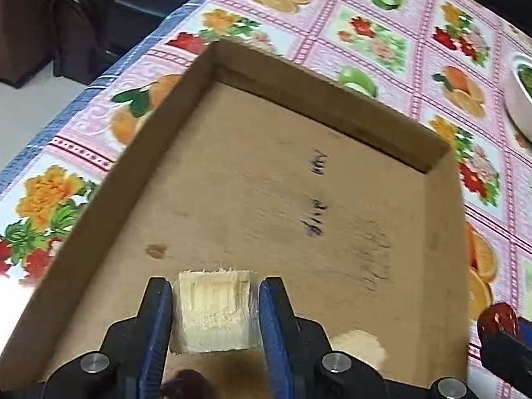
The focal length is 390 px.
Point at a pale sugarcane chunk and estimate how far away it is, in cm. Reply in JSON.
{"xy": [214, 310], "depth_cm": 11.3}
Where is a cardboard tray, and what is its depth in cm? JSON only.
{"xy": [133, 160], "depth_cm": 20.8}
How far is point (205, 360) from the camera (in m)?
0.176
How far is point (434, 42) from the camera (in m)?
0.416
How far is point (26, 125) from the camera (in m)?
1.247
